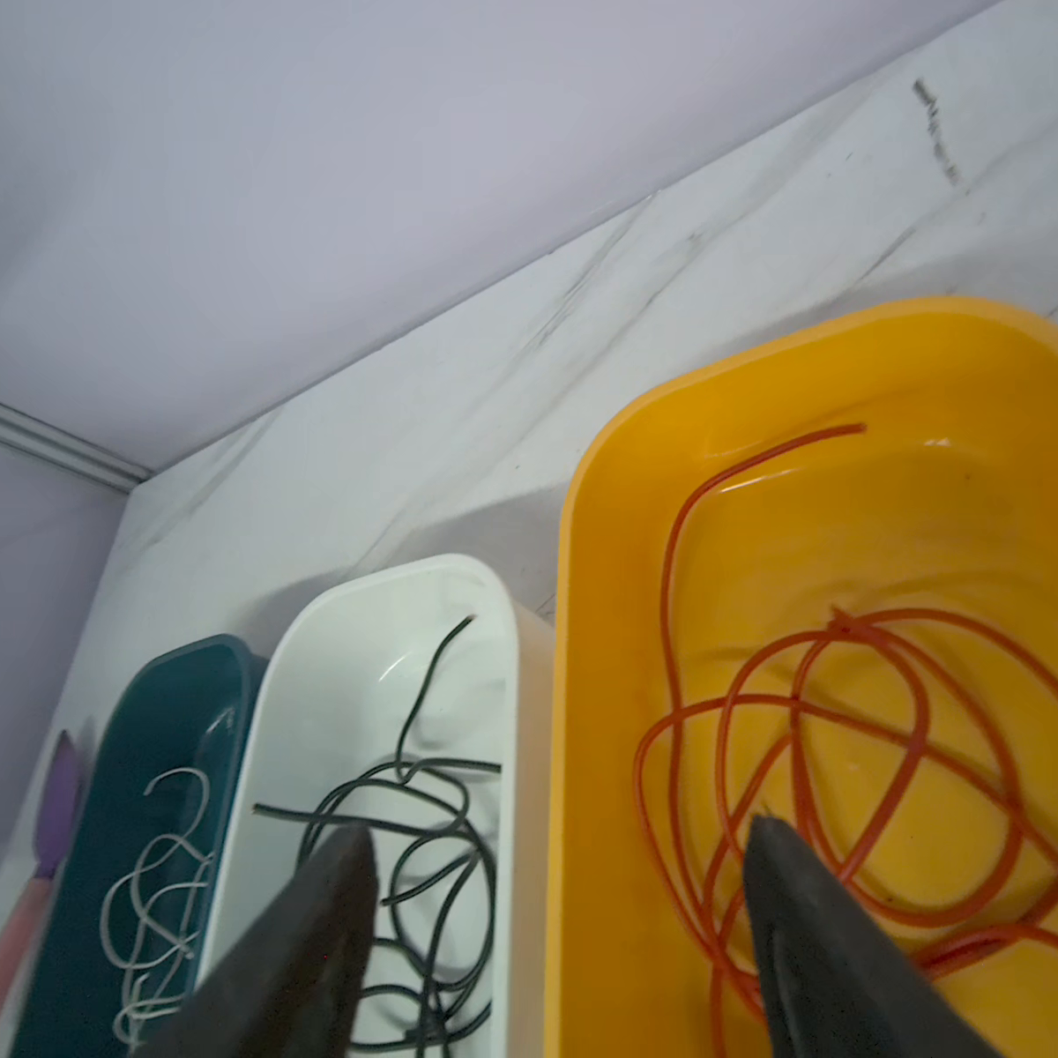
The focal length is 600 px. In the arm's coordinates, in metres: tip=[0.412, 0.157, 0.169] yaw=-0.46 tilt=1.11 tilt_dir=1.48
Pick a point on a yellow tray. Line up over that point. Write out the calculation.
Yellow tray: pixel (989, 509)
Where the gripper would land: (800, 863)
Offset right in the picture ≈ 0.084 m
Offset up in the picture ≈ 0.099 m
Picture right, in the arm's axes = (cos(yaw), sin(yaw)) = (cos(-0.46), sin(-0.46)) = (0.896, -0.444)
Picture up, in the arm's axes = (-sin(yaw), cos(yaw)) = (0.444, 0.896)
Move = offset right × picture right + offset up × picture up = 0.084 × (0.896, -0.444) + 0.099 × (0.444, 0.896) = (0.119, 0.051) m
Goal = tip + move = (0.412, 0.157) + (0.119, 0.051) = (0.531, 0.208) m
Distance to move = √(0.119² + 0.051²) = 0.129 m
Lined up already (within 0.02 m)? 0.129 ≥ 0.02, so no
